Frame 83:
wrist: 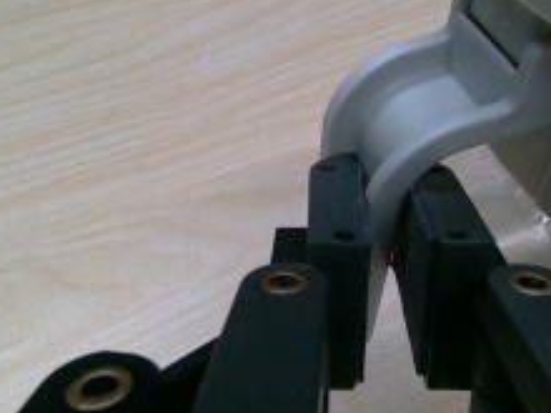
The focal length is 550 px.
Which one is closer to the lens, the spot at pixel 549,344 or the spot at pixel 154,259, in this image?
spot at pixel 549,344
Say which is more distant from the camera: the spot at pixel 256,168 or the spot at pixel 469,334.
spot at pixel 256,168
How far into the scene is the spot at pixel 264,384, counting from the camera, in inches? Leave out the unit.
2.3
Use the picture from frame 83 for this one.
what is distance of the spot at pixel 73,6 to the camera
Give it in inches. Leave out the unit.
10.9
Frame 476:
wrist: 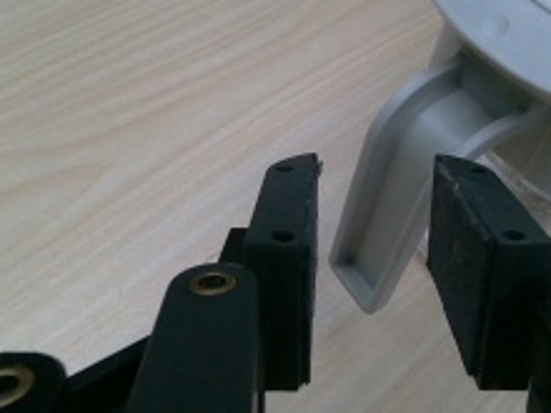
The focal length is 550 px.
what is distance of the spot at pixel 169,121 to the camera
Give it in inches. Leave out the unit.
9.1
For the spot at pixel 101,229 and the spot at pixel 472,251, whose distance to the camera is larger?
spot at pixel 101,229
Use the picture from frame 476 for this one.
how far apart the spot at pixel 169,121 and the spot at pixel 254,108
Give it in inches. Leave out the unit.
1.4
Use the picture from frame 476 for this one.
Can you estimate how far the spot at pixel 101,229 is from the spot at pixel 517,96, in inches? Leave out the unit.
6.0
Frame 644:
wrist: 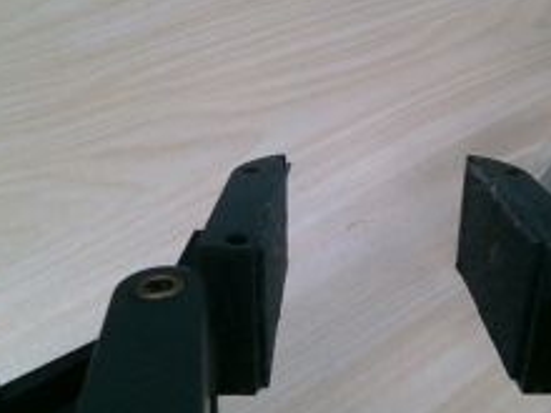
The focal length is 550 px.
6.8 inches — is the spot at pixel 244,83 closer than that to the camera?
no
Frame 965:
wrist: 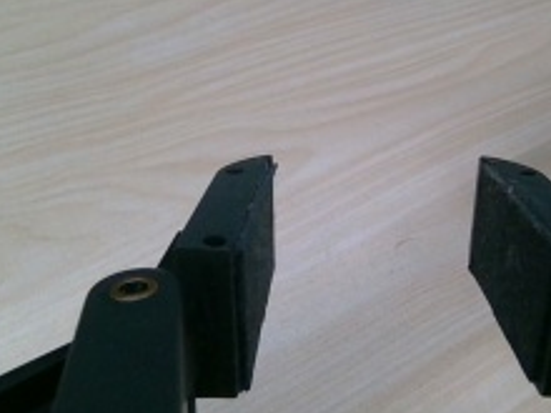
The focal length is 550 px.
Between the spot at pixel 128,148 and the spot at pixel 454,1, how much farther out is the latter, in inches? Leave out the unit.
3.9
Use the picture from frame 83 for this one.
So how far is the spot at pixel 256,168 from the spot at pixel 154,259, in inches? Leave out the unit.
1.9
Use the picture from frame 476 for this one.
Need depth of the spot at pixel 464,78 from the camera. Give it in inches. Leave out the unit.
4.1
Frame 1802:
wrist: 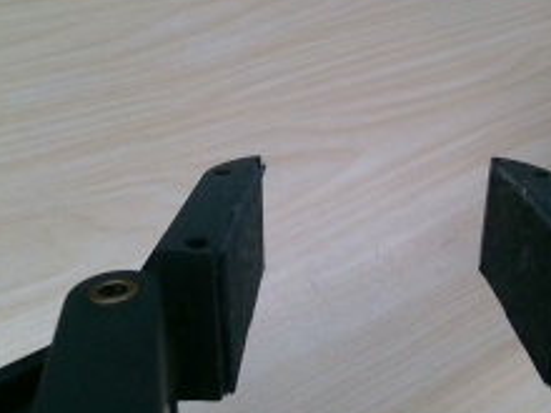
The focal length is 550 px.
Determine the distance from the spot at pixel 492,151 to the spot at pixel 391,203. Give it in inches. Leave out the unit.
2.6
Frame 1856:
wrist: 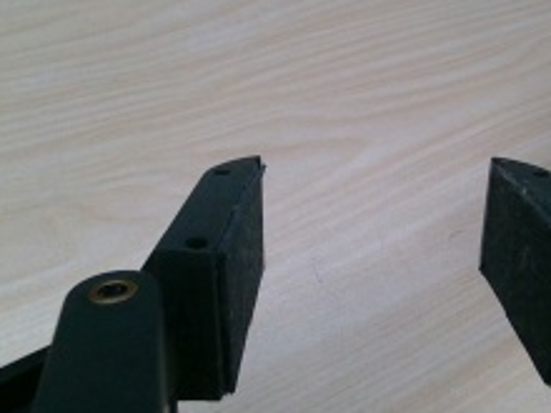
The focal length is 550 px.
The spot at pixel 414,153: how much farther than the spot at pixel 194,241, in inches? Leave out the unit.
6.2
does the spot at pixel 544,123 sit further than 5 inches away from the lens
yes
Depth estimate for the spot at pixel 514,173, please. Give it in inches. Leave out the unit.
3.9
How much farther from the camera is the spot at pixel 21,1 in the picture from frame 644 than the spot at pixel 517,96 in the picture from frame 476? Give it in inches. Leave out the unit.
7.3
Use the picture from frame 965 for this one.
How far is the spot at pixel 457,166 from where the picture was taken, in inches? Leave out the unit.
9.6
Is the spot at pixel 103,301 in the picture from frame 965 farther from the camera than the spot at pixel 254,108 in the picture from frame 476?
no
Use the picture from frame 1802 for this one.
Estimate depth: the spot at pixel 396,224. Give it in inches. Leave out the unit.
8.7
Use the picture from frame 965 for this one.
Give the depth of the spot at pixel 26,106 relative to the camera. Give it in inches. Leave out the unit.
9.8
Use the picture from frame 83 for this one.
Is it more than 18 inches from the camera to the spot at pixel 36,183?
no
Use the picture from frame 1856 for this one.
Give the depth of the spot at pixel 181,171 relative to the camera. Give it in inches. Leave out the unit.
8.9
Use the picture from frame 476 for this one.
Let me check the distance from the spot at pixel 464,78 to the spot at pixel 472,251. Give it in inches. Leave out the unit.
1.6
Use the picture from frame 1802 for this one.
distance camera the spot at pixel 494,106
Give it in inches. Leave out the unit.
10.7
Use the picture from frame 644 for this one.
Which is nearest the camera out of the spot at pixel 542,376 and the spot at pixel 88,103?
spot at pixel 542,376
